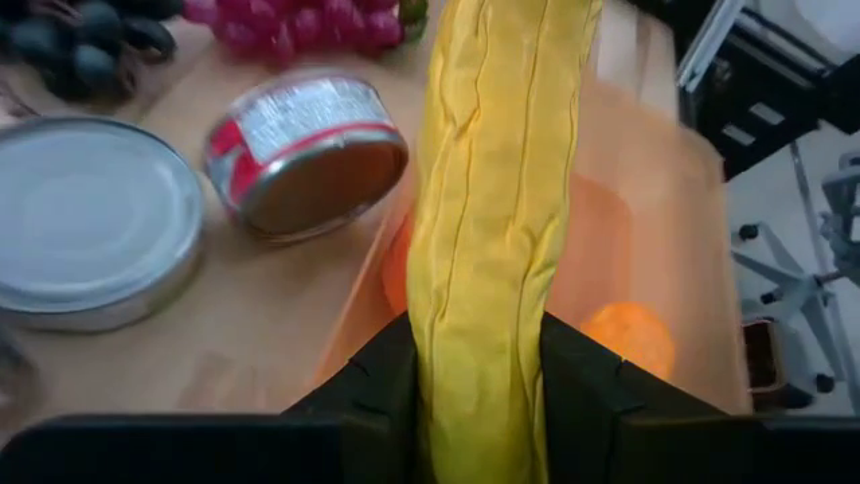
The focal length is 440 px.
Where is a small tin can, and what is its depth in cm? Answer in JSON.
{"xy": [305, 145], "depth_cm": 15.7}
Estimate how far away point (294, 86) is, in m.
0.163
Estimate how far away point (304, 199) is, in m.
0.184
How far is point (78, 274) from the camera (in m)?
0.153
